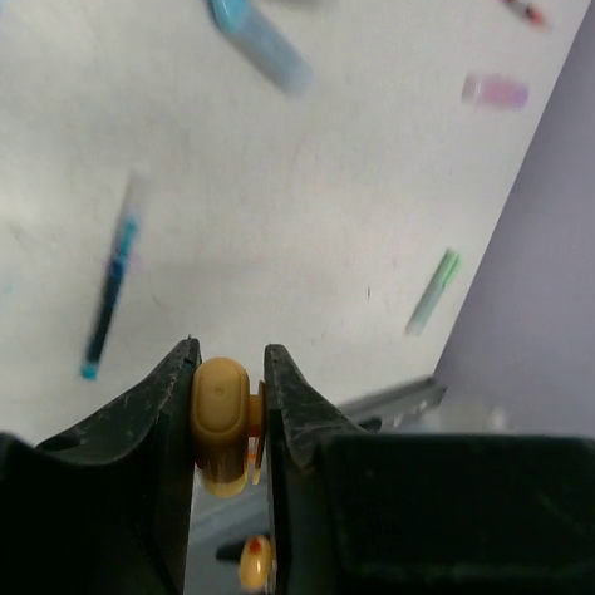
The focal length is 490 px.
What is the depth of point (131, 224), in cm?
30.9
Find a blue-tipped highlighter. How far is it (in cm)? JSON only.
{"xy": [245, 26], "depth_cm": 28.9}
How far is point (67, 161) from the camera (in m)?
0.269
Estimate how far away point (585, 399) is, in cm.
68.5
